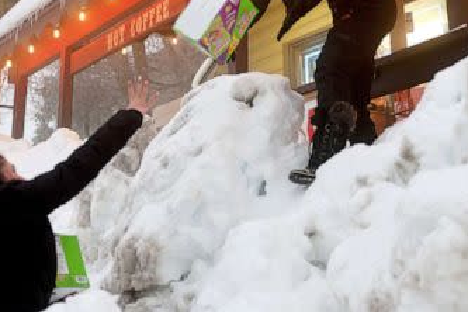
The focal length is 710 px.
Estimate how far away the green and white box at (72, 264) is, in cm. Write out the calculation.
Endpoints: (69, 234), (64, 299)
Actual size ≈ 28.3 cm
Size in the image = sqrt((69 - 64)^2 + (299 - 234)^2) = 65 px
Distance from the camera = focal length * actual size / size in the image = 710 * 28.3 / 65 = 309.1 cm
